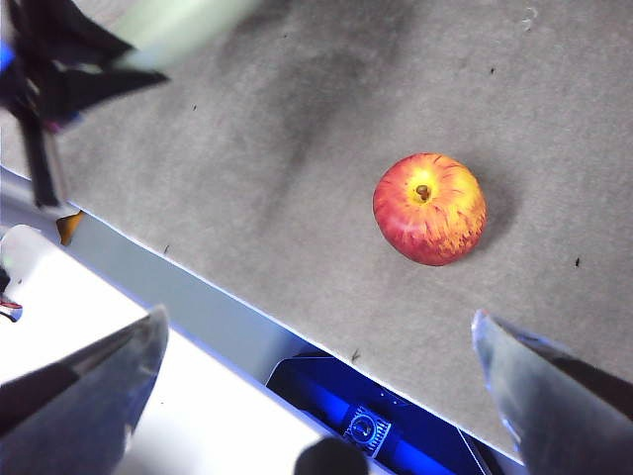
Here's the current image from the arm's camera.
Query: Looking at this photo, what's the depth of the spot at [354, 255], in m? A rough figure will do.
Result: 0.35
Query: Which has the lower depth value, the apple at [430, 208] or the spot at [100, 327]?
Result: apple at [430, 208]
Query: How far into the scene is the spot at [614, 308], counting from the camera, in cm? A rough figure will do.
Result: 27
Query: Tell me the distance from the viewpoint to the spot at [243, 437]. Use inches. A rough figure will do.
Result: 13
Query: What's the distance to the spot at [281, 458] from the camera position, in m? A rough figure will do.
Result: 0.32
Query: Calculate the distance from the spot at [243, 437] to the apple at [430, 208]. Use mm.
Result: 220
